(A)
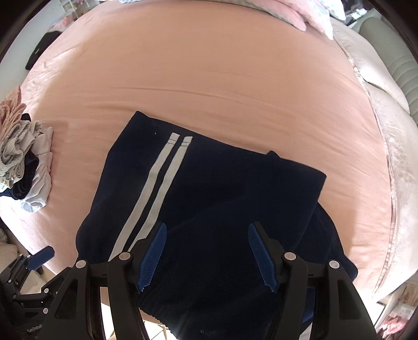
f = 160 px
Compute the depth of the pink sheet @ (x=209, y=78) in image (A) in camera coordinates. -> Approximately 8.8 in
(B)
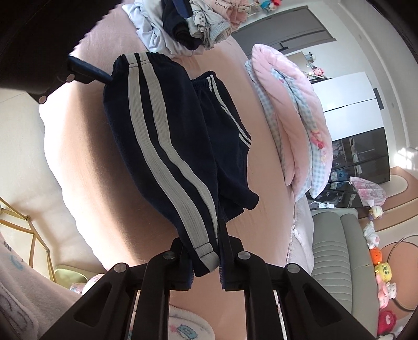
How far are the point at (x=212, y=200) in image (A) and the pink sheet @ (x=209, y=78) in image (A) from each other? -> Approximately 7.7 in
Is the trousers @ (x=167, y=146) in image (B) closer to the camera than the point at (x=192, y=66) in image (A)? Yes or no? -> Yes
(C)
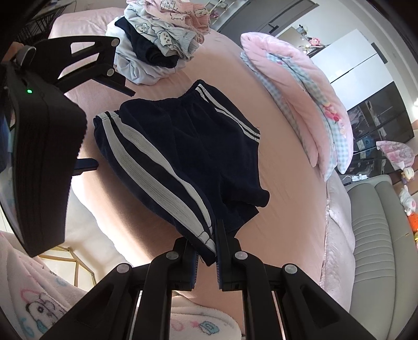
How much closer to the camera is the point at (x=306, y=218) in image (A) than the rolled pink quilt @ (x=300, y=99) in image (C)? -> 17.9 in
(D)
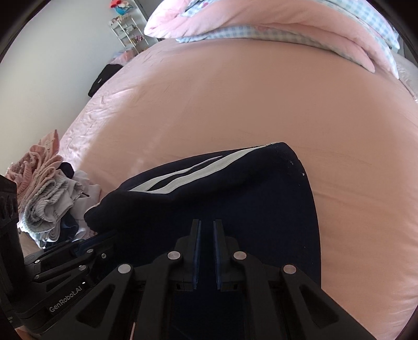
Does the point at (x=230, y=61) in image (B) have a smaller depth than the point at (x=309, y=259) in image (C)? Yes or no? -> No
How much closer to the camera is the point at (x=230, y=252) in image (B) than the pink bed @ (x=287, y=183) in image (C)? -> 14.2 in
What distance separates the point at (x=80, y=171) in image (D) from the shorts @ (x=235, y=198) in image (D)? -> Approximately 10.8 in
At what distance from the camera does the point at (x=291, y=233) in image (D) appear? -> Approximately 4.7 in
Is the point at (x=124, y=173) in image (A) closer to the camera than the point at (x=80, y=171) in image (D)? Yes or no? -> Yes
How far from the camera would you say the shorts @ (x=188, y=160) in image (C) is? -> Approximately 8.5 in
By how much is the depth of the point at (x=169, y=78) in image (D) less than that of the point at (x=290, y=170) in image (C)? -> 4.6 in
